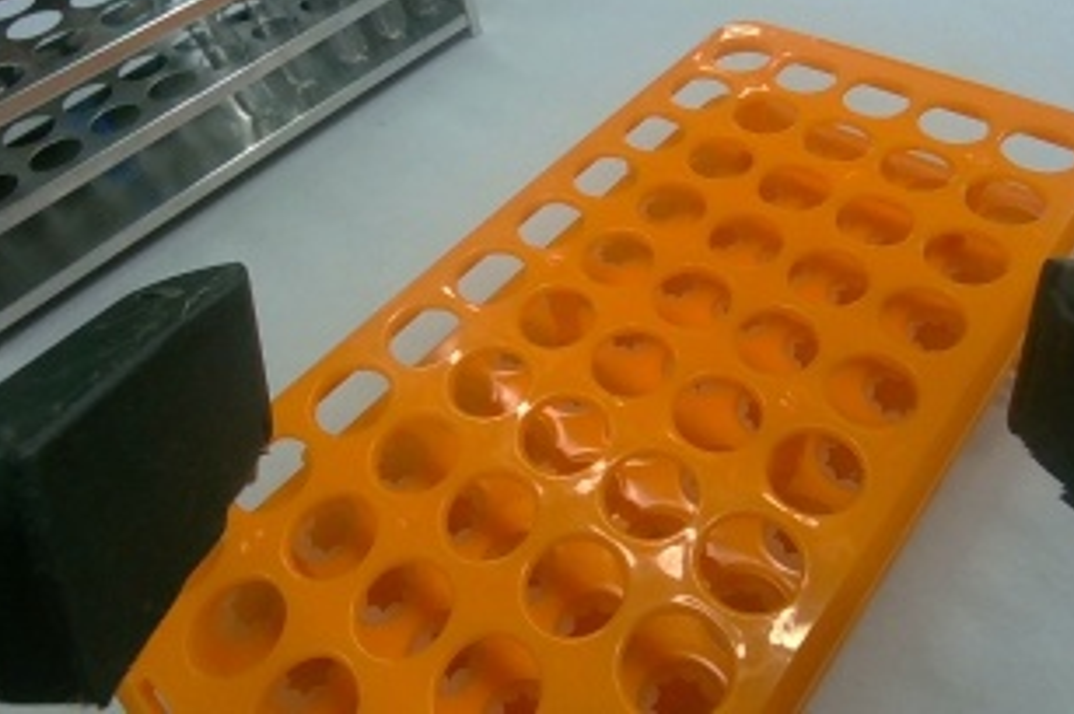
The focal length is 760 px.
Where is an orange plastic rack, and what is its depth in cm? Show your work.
Position in the image: (627, 435)
Opposite edges: (404, 291), (878, 576)
Apparent size = sqrt((878 - 404)**2 + (576 - 291)**2) = 553 px
Real size ~ 12.2 cm
Depth = focal length * real size / apparent size = 760 * 12.2 / 553 = 16.8 cm
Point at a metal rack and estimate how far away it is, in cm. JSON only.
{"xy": [82, 61], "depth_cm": 24.1}
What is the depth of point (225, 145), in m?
0.296
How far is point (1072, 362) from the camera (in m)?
0.072
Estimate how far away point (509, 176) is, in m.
0.289
